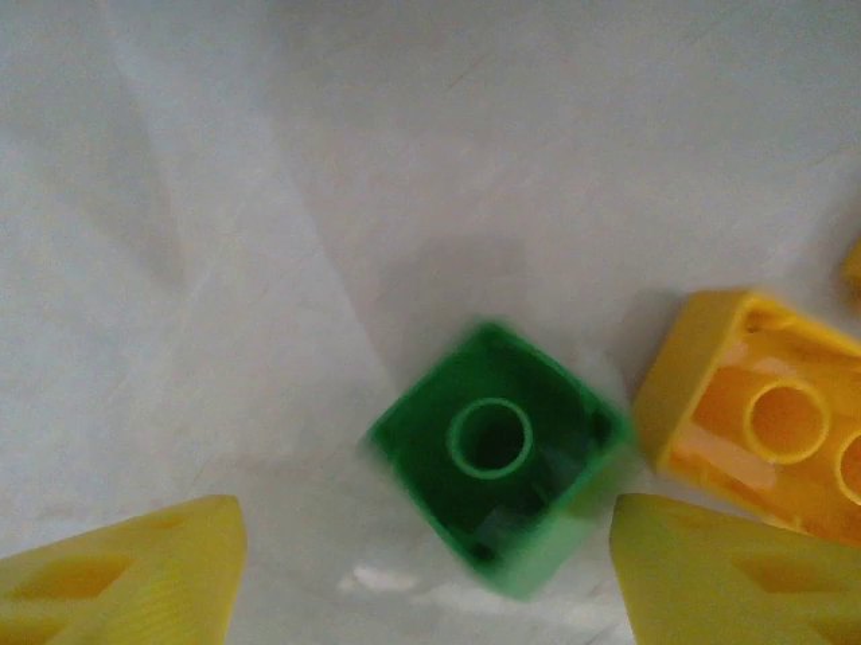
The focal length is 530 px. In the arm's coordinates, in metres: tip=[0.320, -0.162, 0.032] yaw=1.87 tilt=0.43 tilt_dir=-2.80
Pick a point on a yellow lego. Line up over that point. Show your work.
Yellow lego: at (748, 402)
Spot straight below the gripper: (427, 523)
Offset right in the image ≈ 0.049 m
Offset up in the image ≈ 0.024 m
Image right, in the arm's axes = (cos(yaw), sin(yaw)) = (cos(1.87), sin(1.87)) = (-0.295, 0.956)
Image up, in the arm's axes = (-sin(yaw), cos(yaw)) = (-0.956, -0.295)
Move = offset right * image right + offset up * image up = 0.049 * (-0.295, 0.956) + 0.024 * (-0.956, -0.295) = (-0.037, 0.040) m
New position = tip + move = (0.320, -0.162) + (-0.037, 0.040) = (0.283, -0.122) m
Length of the move = sqrt((-0.037)^2 + 0.040^2) = 0.054 m
Lined up before moving (within 0.02 m)? 0.054 >= 0.02, so no
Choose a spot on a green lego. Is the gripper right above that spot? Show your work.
Green lego: at (503, 446)
Spot straight below the gripper: (427, 523)
Offset right in the image ≈ 0.013 m
Offset up in the image ≈ 0.013 m
Image right, in the arm's axes = (cos(yaw), sin(yaw)) = (cos(1.87), sin(1.87)) = (-0.295, 0.956)
Image up, in the arm's axes = (-sin(yaw), cos(yaw)) = (-0.956, -0.295)
Move = offset right * image right + offset up * image up = 0.013 * (-0.295, 0.956) + 0.013 * (-0.956, -0.295) = (-0.016, 0.009) m
New position = tip + move = (0.320, -0.162) + (-0.016, 0.009) = (0.304, -0.153) m
Length of the move = sqrt((-0.016)^2 + 0.009^2) = 0.018 m
Lined up (within 0.02 m)? 0.018 < 0.02, so yes
